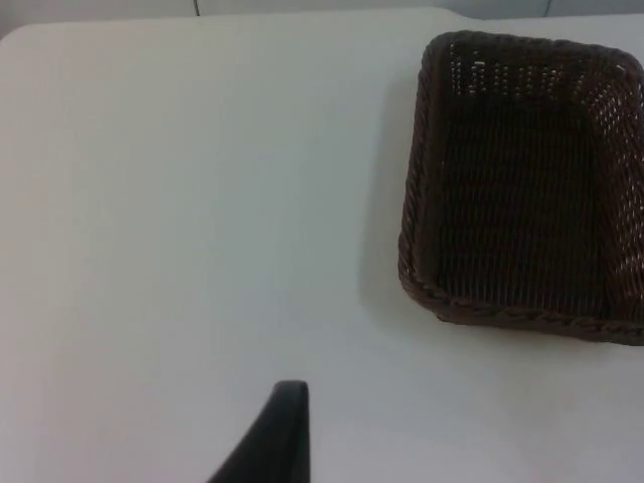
Distance, the spot at (3,145) to the spot at (325,79)? Answer in inches. Roughly is fine. Answer in JSON. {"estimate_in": 12}
From the camera's point of view, is the spot at (441,434) or the spot at (566,222) farther away? Answer in JSON. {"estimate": "spot at (566,222)"}
Say the depth of the spot at (170,275). Answer in inches. Roughly is fine. Answer in JSON. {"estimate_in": 20}
Estimate how far from the lens the spot at (3,145) is. Answer in inches. Roughly is fine. Answer in JSON. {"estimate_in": 23}
camera to the spot at (325,79) distance pls
Answer in inches. Roughly is fine. Answer in JSON. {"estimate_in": 25}
Give me the range from the camera to the spot at (379,214). Answer in inches. Roughly is fine. Answer in JSON. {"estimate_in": 21}
Need depth of the spot at (484,130) from the camera. Answer in inches. Roughly is fine. Answer in JSON. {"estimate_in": 23}
